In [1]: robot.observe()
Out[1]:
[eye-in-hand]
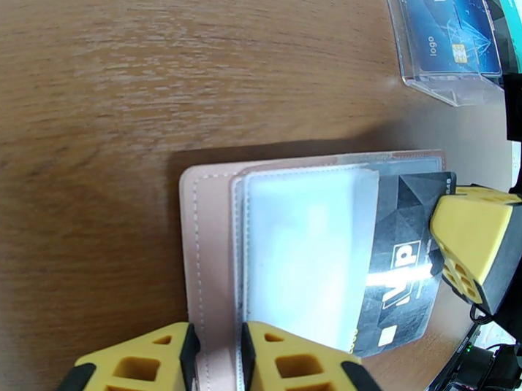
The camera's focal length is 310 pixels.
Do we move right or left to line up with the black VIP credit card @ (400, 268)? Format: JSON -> {"estimate": "right"}
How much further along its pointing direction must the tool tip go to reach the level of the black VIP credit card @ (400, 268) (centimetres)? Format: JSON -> {"estimate_cm": 1.6}
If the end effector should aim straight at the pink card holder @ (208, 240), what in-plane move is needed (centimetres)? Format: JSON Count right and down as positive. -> {"right_cm": -0.6, "down_cm": -3.0}
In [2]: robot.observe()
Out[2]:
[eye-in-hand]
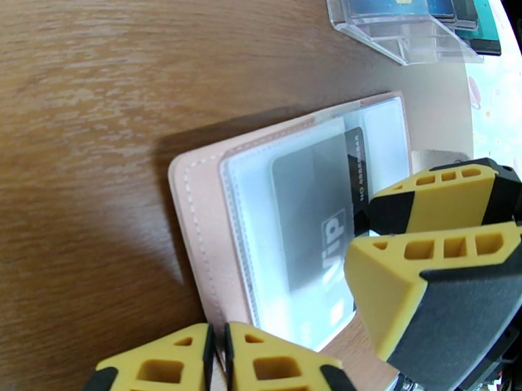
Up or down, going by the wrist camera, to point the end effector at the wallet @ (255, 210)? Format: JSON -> {"estimate": "up"}
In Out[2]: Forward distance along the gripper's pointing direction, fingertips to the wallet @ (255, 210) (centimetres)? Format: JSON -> {"estimate_cm": 1.5}
